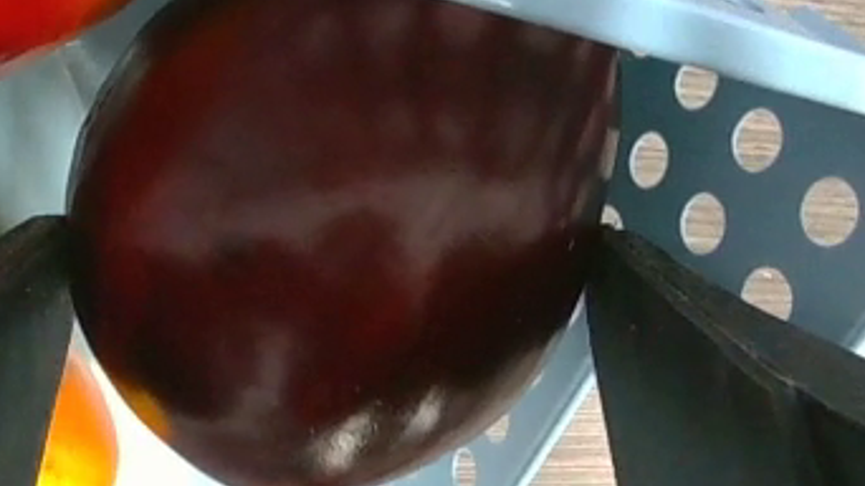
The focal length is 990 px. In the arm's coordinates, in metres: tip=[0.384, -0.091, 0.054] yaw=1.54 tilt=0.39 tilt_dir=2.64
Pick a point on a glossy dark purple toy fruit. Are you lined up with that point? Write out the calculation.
Glossy dark purple toy fruit: at (335, 191)
Where the gripper would land: (325, 239)
Offset right in the image ≈ -0.004 m
Offset up in the image ≈ 0.026 m
Image right, in the arm's axes = (cos(yaw), sin(yaw)) = (cos(1.54), sin(1.54)) = (0.031, 1.000)
Image up, in the arm's axes = (-sin(yaw), cos(yaw)) = (-1.000, 0.031)
Move = offset right * image right + offset up * image up = -0.004 * (0.031, 1.000) + 0.026 * (-1.000, 0.031) = (-0.026, -0.003) m
New position = tip + move = (0.384, -0.091) + (-0.026, -0.003) = (0.358, -0.094) m
Distance to move = sqrt((-0.026)^2 + (-0.003)^2) = 0.026 m
Lined up (within 0.02 m)? 0.026 >= 0.02, so no
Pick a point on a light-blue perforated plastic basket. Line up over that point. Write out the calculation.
Light-blue perforated plastic basket: at (840, 186)
Where the gripper would land: (325, 239)
Offset right in the image ≈ 0.059 m
Offset up in the image ≈ 0.023 m
Image right, in the arm's axes = (cos(yaw), sin(yaw)) = (cos(1.54), sin(1.54)) = (0.031, 1.000)
Image up, in the arm's axes = (-sin(yaw), cos(yaw)) = (-1.000, 0.031)
Move = offset right * image right + offset up * image up = 0.059 * (0.031, 1.000) + 0.023 * (-1.000, 0.031) = (-0.021, 0.060) m
New position = tip + move = (0.384, -0.091) + (-0.021, 0.060) = (0.363, -0.031) m
Distance to move = sqrt((-0.021)^2 + 0.060^2) = 0.064 m
Lined up before the move (within 0.02 m)? 0.064 >= 0.02, so no
